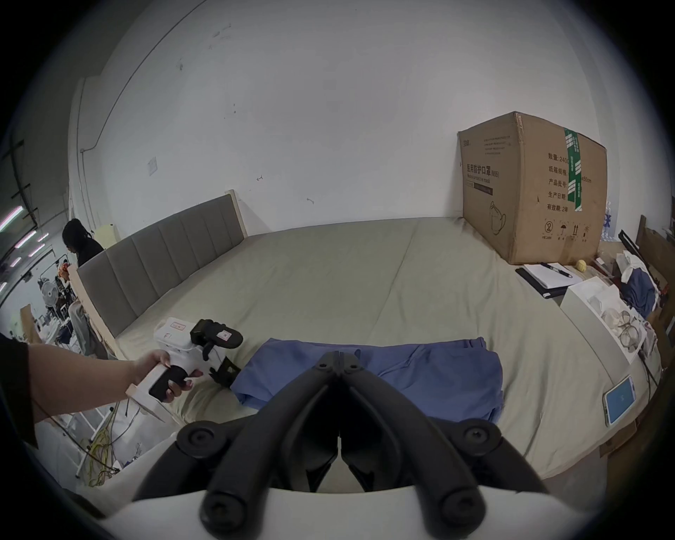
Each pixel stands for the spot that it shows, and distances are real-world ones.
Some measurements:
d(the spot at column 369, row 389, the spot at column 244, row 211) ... 1565 millimeters
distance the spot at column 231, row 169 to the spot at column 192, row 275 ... 823 millimeters
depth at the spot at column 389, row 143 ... 952 millimeters
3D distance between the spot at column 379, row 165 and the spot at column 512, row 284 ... 917 millimeters
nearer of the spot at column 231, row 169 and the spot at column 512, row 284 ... The spot at column 512, row 284
